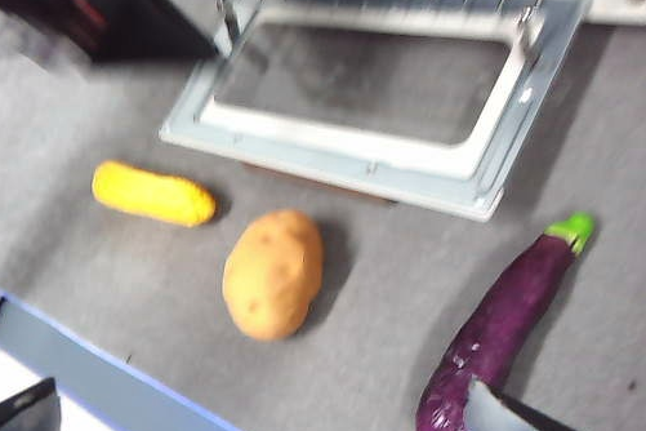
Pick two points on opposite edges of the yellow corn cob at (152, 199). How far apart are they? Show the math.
Actual span ≈ 3.6 cm
Opposite edges: (148, 216), (158, 174)
Span in pixels = √((158 − 148)² + (216 − 174)²) = 43 px
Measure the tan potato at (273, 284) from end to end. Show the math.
Actual span ≈ 8.7 cm
Opposite edges: (273, 212), (273, 338)
Span in pixels = 338 − 212 = 126 px
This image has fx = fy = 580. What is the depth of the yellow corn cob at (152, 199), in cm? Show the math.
Distance = focal length × actual span / span in pixels = 580 × 3.6 / 43 = 48.6 cm
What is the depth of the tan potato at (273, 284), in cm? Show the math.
Distance = focal length × actual span / span in pixels = 580 × 8.7 / 126 = 40.0 cm
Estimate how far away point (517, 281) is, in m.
0.329
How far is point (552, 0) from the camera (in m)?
0.380
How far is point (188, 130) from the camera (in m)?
0.478
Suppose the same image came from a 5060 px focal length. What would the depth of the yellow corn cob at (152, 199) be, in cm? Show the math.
Distance = focal length × actual span / span in pixels = 5060 × 3.6 / 43 = 423.6 cm
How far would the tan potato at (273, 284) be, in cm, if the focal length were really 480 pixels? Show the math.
Distance = focal length × actual span / span in pixels = 480 × 8.7 / 126 = 33.1 cm
